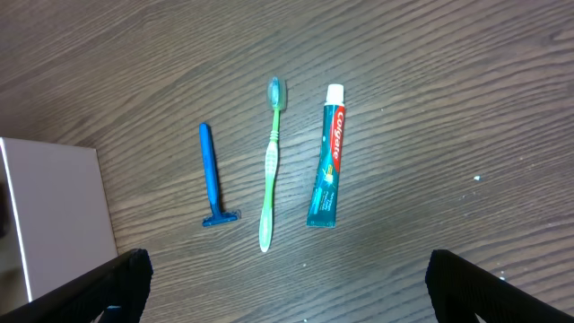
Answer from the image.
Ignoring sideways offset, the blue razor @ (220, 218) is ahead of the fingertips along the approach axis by 19 centimetres.
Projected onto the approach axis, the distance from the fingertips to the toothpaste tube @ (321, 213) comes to 17 centimetres.
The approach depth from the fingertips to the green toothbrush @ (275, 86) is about 24 centimetres.
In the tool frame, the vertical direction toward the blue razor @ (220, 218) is down.
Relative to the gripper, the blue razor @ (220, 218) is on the left.
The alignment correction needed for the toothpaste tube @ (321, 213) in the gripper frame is 4 centimetres right and 10 centimetres down.
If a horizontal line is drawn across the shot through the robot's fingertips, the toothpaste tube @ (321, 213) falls above it.
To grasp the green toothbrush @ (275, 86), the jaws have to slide left.
